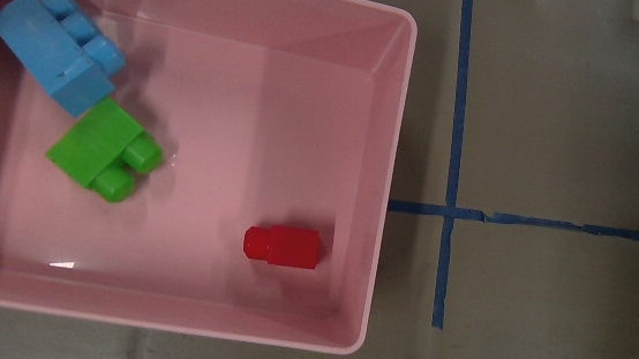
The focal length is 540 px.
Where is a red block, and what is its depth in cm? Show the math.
Pixel: (293, 247)
Edges: (243, 241), (319, 250)
Size in the image = √((319 - 243)² + (250 - 241)²) = 77 px
Actual size ≈ 6.2 cm
Distance = focal length × actual size / size in the image = 540 × 6.2 / 77 = 43.5 cm
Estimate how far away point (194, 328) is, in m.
0.34
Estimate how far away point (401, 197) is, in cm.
47.7
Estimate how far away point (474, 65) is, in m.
0.48
